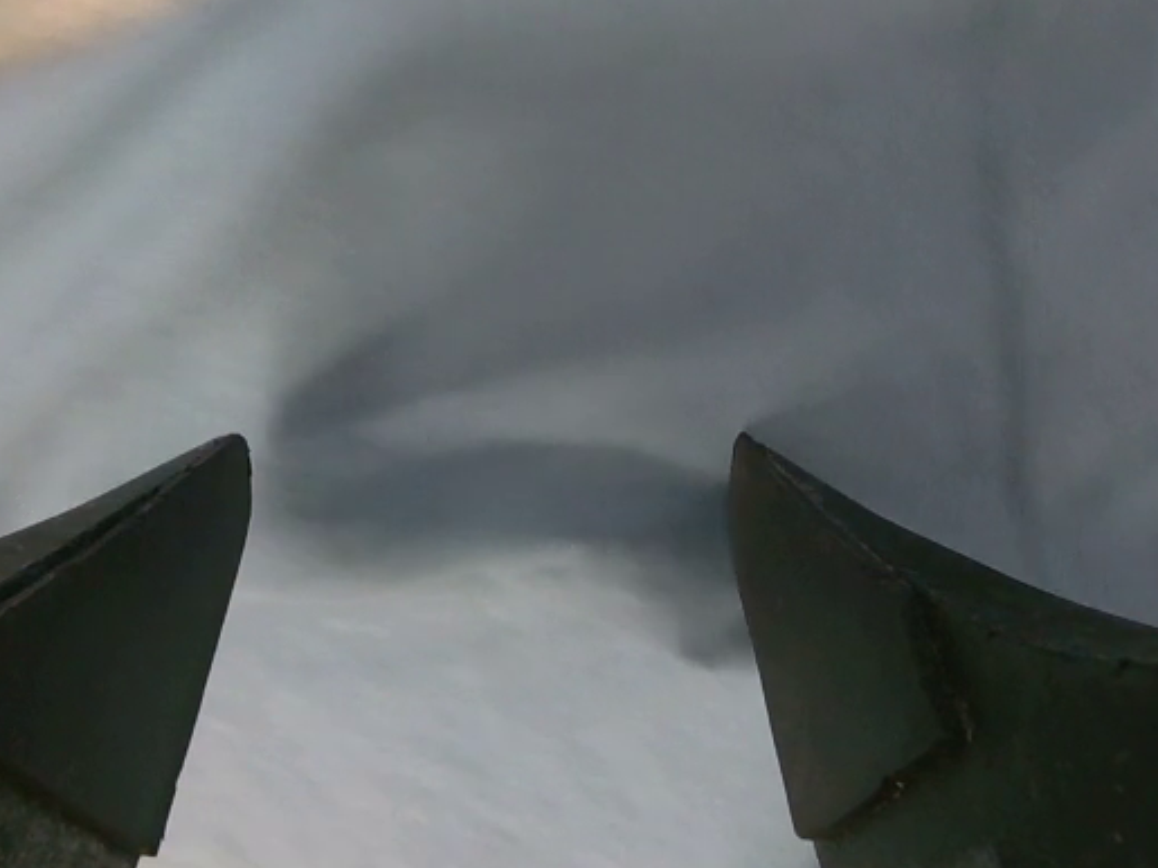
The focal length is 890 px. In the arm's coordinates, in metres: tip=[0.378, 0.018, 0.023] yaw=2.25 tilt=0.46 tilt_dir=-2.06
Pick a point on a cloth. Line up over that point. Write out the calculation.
Cloth: at (626, 142)
Where the gripper would land: (501, 424)
Gap right in the image ≈ 0.019 m
Gap up in the image ≈ 0.051 m
Image right, in the arm's axes = (cos(yaw), sin(yaw)) = (cos(2.25), sin(2.25)) = (-0.628, 0.778)
Image up, in the arm's axes = (-sin(yaw), cos(yaw)) = (-0.778, -0.628)
Move = gap right × image right + gap up × image up = 0.019 × (-0.628, 0.778) + 0.051 × (-0.778, -0.628) = (-0.052, -0.017) m
Target = tip + move = (0.378, 0.018) + (-0.052, -0.017) = (0.326, 0.001) m
Distance to move = √((-0.052)² + (-0.017)²) = 0.055 m
Lined up before moving (within 0.02 m)? 0.055 ≥ 0.02, so no
